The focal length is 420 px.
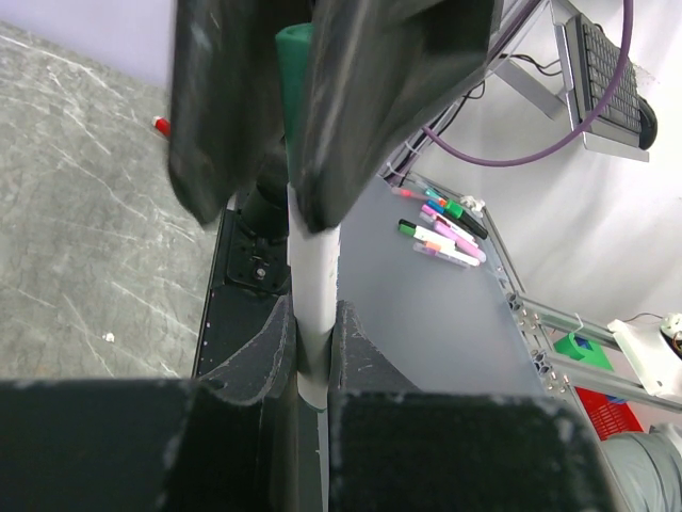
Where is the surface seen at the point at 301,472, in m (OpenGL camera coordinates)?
(-0.007, -0.038, -0.074)

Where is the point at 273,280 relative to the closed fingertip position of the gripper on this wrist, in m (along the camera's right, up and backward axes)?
(-0.069, -0.006, -0.324)

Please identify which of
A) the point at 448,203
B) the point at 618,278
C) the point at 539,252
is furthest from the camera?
the point at 618,278

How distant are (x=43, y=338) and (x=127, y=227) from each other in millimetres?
144

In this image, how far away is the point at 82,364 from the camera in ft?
1.067

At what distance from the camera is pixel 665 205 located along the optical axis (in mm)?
1094

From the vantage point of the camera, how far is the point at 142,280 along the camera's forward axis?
400 mm

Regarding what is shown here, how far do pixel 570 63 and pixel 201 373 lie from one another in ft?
1.763

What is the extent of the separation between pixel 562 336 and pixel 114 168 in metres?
0.764

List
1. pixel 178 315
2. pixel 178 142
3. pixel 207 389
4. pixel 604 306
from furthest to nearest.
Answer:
pixel 604 306
pixel 178 315
pixel 178 142
pixel 207 389

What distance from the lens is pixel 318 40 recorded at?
6.0 centimetres

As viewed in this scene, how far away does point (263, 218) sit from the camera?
48.0cm

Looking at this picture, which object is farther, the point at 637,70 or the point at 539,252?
the point at 539,252

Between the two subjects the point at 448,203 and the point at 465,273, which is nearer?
the point at 465,273

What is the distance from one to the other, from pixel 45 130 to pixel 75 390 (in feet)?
1.787

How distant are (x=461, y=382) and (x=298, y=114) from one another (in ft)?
1.715

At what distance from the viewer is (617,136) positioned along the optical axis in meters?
0.612

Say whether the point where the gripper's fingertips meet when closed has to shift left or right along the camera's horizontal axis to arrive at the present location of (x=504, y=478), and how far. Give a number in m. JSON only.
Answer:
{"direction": "right", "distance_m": 0.018}

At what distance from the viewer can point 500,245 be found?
88.1 centimetres

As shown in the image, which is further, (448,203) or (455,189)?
(455,189)

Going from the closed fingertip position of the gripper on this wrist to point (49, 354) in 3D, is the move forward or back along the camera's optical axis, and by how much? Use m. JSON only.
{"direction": "forward", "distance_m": 0.169}

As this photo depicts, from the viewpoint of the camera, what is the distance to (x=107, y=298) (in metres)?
0.370

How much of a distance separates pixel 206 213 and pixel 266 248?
0.433m

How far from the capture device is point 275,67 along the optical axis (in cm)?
8.7

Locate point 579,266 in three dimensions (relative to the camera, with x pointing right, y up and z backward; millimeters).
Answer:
(716, -22, -1238)

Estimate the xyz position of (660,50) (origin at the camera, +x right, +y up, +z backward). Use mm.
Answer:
(615, 399, -793)

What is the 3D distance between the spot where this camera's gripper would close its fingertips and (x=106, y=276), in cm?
31.5
